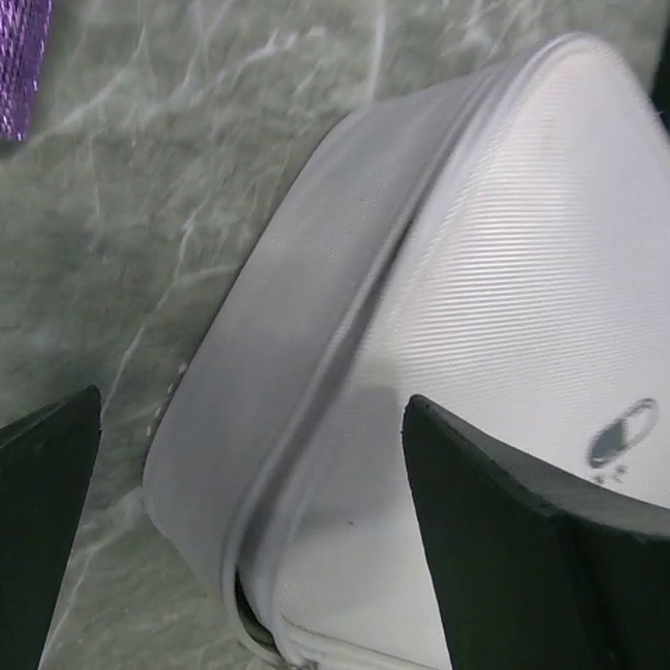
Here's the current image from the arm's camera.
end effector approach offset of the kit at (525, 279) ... 4 centimetres
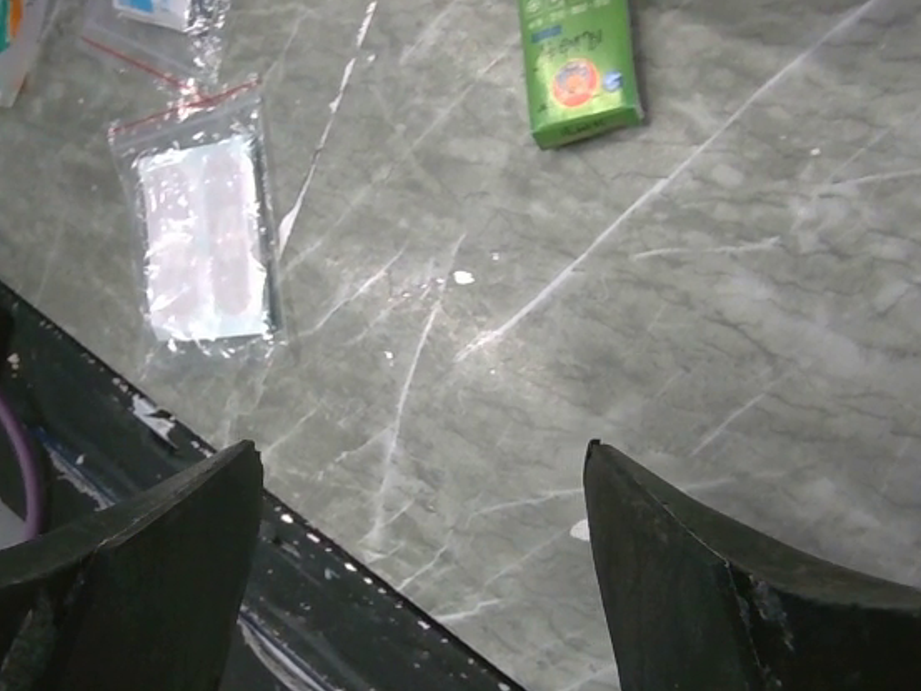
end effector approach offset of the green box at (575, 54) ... 13 centimetres
